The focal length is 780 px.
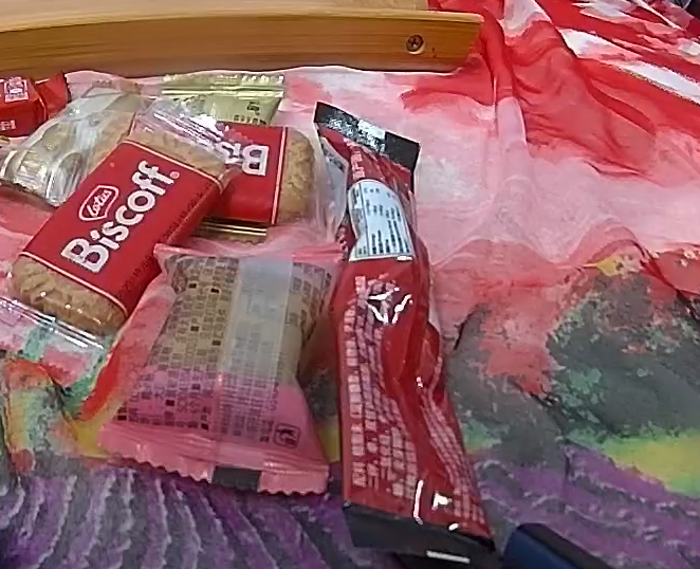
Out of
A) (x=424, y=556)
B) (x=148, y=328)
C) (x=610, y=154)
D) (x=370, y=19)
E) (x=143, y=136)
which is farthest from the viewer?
(x=370, y=19)

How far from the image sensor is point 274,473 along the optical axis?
0.15 m

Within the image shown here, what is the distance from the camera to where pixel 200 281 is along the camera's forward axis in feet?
0.56

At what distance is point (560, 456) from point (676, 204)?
0.14 meters

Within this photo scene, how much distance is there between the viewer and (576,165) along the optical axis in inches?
10.58

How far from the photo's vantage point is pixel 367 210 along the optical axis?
0.20m

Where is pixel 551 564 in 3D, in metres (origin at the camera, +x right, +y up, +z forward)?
(0.031, -0.041, 0.111)

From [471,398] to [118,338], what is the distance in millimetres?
83

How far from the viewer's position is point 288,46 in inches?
12.45

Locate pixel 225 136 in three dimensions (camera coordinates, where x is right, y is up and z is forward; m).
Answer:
(-0.036, 0.044, 0.230)

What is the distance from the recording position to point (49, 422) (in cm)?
16.3

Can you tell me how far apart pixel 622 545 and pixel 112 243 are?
142 millimetres

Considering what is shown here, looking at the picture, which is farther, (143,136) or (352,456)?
(143,136)

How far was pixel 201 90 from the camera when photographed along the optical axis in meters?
0.26

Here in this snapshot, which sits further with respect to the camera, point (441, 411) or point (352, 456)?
point (441, 411)

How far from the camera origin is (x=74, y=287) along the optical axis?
0.615 ft

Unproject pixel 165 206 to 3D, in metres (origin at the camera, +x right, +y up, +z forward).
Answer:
(-0.049, 0.021, 0.205)

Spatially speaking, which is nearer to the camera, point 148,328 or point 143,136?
point 148,328

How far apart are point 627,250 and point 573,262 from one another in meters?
0.02

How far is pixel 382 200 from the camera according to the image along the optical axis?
0.685ft

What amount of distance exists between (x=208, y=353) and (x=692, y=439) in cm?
11.7

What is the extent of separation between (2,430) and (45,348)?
0.084 feet

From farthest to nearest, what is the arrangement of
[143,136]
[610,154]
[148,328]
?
[610,154], [143,136], [148,328]
